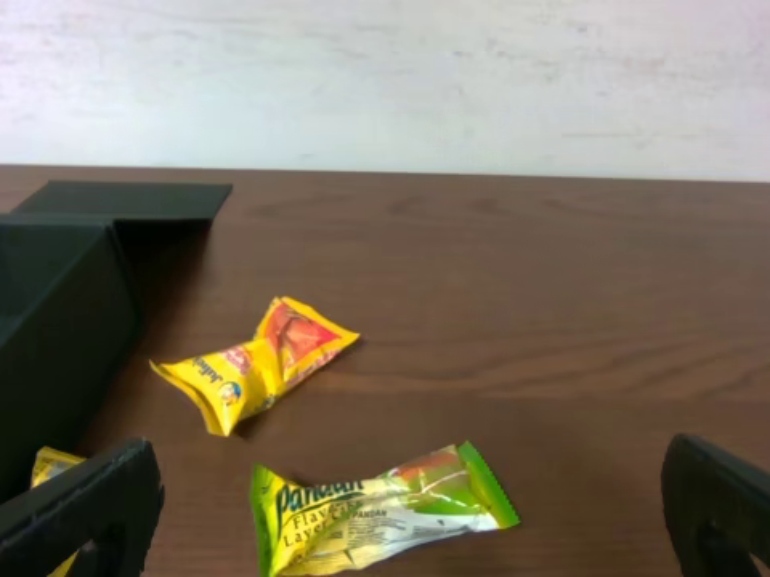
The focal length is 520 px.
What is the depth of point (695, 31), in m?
0.530
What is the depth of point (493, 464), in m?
0.286
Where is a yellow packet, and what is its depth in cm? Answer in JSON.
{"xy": [56, 457], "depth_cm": 25.0}
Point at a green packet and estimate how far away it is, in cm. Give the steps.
Location: (337, 526)
Edge pixels: (255, 524), (505, 497)
Span in pixels = √((505 − 255)² + (524 − 497)²) = 251 px
Actual span ≈ 11.6 cm
Depth = focal length × actual span / span in pixels = 520 × 11.6 / 251 = 24.0 cm
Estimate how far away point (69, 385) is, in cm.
28.2
